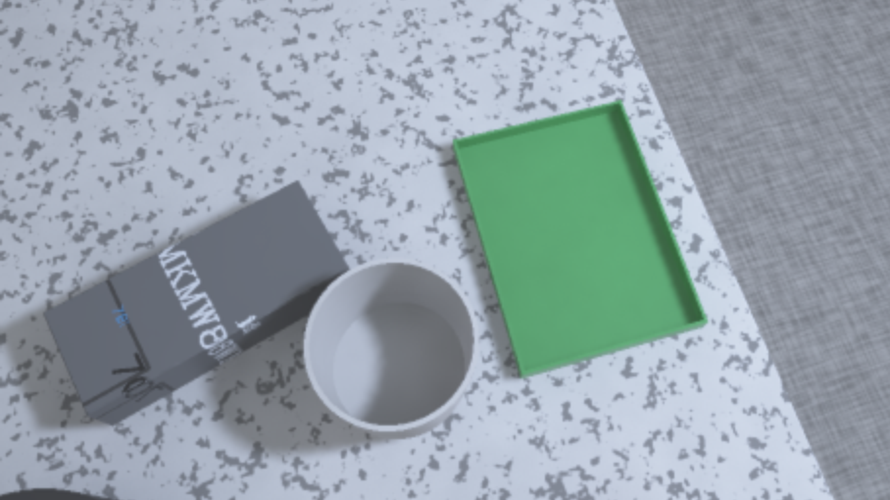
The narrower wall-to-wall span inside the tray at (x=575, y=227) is 9.3 centimetres.
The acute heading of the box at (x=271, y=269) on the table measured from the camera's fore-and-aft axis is 61 deg.
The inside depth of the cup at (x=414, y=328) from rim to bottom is 5.2 centimetres.
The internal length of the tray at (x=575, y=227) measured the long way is 12.6 centimetres.
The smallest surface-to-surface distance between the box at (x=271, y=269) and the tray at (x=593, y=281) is 6.7 centimetres.
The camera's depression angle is 71 deg.
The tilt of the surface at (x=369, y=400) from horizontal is 0 deg.
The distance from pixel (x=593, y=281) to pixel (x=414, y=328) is 9.4 centimetres.
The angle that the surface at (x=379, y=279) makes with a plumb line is 4 deg.
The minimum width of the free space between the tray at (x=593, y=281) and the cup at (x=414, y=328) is 2.1 centimetres.
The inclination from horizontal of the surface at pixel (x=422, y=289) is 86 deg.
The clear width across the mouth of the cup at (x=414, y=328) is 7.0 centimetres.
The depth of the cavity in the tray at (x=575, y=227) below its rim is 0.9 centimetres.
